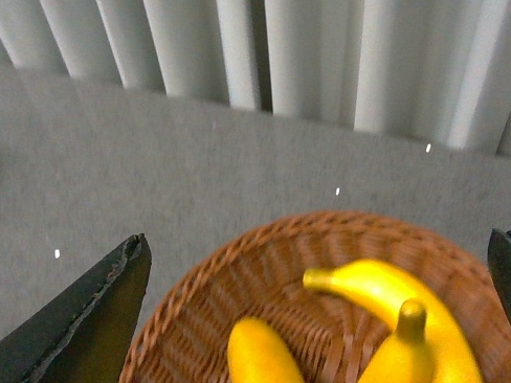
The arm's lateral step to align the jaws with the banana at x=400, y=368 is six centimetres right.
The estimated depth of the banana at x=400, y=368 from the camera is twenty-three centimetres.
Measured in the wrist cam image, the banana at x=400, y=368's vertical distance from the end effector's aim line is fifteen centimetres down.
